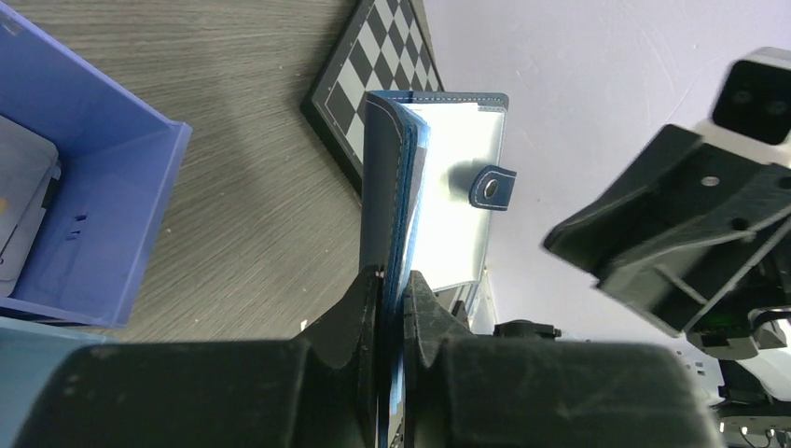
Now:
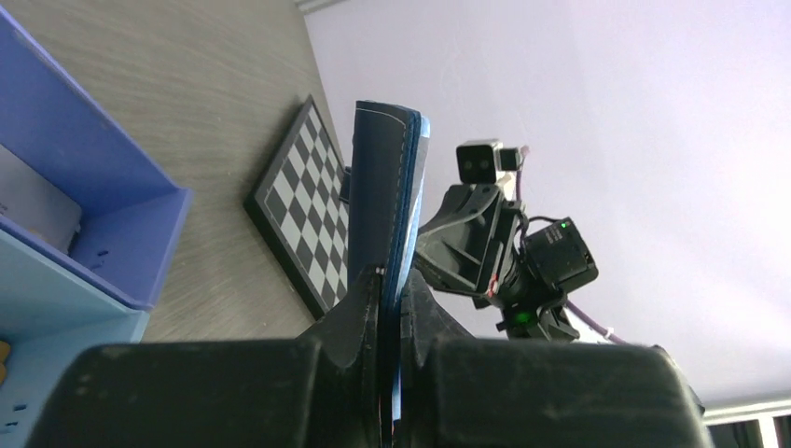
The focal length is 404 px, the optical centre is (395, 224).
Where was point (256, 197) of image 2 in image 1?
[313, 99]
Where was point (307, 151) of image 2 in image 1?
[383, 29]
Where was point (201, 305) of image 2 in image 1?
[247, 241]
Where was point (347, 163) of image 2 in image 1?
[434, 40]
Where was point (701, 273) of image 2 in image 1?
out of view
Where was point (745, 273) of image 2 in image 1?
out of view
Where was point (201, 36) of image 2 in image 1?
out of view
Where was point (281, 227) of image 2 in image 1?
[346, 134]
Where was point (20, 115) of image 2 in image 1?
out of view
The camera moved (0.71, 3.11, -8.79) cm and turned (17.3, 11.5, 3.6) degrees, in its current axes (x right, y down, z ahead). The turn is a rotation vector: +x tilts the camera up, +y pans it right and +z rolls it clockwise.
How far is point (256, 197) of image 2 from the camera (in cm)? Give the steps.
Match in image 1: (313, 99)
Lens distortion: small
Corrected for the turn = (313, 99) rotated by (-17.3, -11.5, -3.6) degrees = (225, 229)
Parallax in y = 229 - 197 = 32 px
Pixels from centre = 229 - 224 = 5 px
Depth = (focal length * move down - pixels from centre * move ahead) / parallax = (404 * 3.11 - 5 * (-8.79)) / 32 = (1256.44 - (-43.95)) / 32 = 1300.39 / 32 = 40.6 cm
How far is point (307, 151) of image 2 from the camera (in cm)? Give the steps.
Match in image 1: (383, 29)
Lens distortion: small
Corrected for the turn = (383, 29) rotated by (-17.3, -11.5, -3.6) degrees = (297, 164)
Parallax in y = 164 - 151 = 13 px
Pixels from centre = 164 - 224 = -60 px
Depth = (focal length * move down - pixels from centre * move ahead) / parallax = (404 * 3.11 - (-60) * (-8.79)) / 13 = (1256.44 - 527.4) / 13 = 729.04 / 13 = 56.1 cm
